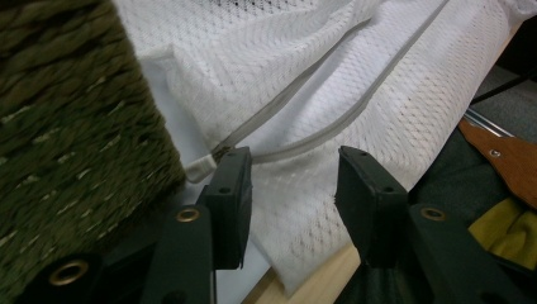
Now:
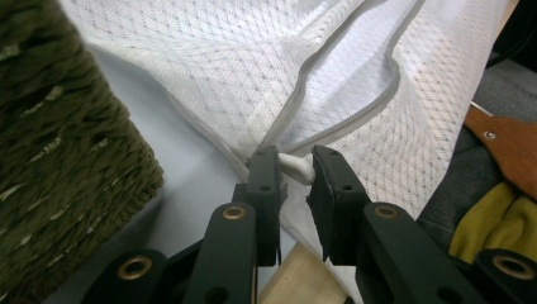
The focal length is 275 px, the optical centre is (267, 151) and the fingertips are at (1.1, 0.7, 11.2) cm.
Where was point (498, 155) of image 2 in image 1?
[503, 171]
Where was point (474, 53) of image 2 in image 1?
[463, 89]
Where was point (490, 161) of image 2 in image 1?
[496, 177]
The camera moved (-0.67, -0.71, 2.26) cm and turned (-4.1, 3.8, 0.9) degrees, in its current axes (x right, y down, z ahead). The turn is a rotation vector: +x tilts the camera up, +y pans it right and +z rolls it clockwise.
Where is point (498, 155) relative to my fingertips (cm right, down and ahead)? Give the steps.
Same point in image 1: (503, 171)
Lens distortion: small
Without the rotation = (503, 171) rotated by (4.1, -3.8, -0.9) degrees = (473, 147)
Disparity in x = 473 - 498 = -25 px
Pixels from centre = 473 - 267 = 206 px
Depth = (focal length × move right - pixels from centre × move ahead) / disparity = (275 × (-0.67) - 206 × 2.26) / (-25) = (-184.25 - 465.56) / (-25) = -649.81 / (-25) = 26.0 cm
Right of the camera ≈ 22.1 cm
Down from the camera ≈ 0.4 cm
Offset = (right, down, depth) - fingertips = (22.1, 0.4, 26.0) - (1.1, 0.7, 11.2) = (21.0, -0.3, 14.8) cm
Between the fingers? no
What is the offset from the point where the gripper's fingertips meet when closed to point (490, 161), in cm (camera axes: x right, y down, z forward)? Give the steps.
Same point in image 1: (496, 177)
Lens distortion: small
Without the rotation = (496, 177) rotated by (4.1, -3.8, -0.9) degrees = (466, 153)
Disparity in x = 466 - 490 = -24 px
Pixels from centre = 466 - 267 = 199 px
Depth = (focal length × move right - pixels from centre × move ahead) / disparity = (275 × (-0.67) - 199 × 2.26) / (-24) = (-184.25 - 449.74) / (-24) = -633.99 / (-24) = 26.4 cm
Right of the camera ≈ 21.7 cm
Down from the camera ≈ 1.0 cm
Offset = (right, down, depth) - fingertips = (21.7, 1.0, 26.4) - (1.1, 0.7, 11.2) = (20.6, 0.3, 15.2) cm
Between the fingers? no
